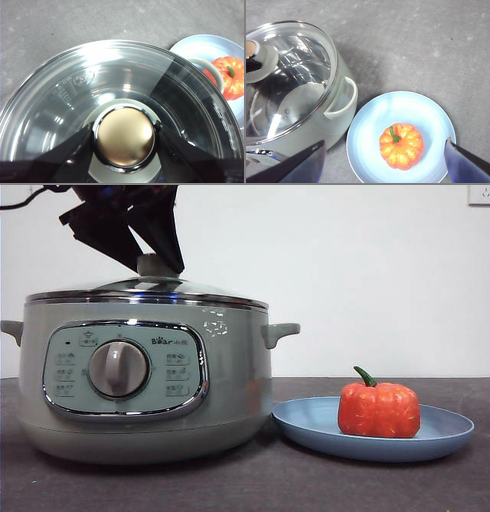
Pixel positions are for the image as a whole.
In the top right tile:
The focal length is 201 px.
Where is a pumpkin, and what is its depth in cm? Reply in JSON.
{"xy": [401, 146], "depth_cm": 32.9}
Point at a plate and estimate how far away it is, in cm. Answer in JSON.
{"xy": [427, 116], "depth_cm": 39.9}
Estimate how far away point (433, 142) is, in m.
0.379
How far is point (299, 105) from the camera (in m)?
0.434
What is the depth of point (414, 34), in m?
0.503
